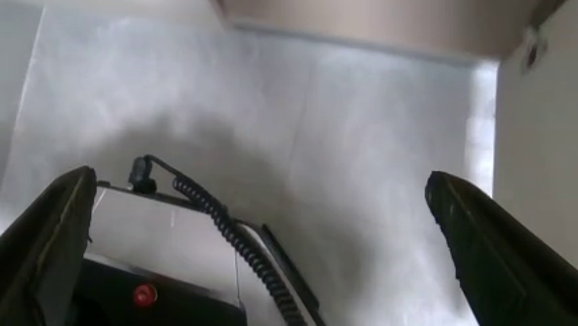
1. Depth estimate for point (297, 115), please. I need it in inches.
Roughly 31.9 inches.
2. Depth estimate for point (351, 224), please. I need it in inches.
Roughly 30.8 inches.
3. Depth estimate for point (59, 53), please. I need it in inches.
Roughly 33.7 inches.
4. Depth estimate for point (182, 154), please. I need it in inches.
Roughly 32.2 inches.
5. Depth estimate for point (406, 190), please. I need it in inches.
Roughly 30.7 inches.
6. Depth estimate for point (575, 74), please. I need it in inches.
Roughly 16.8 inches.
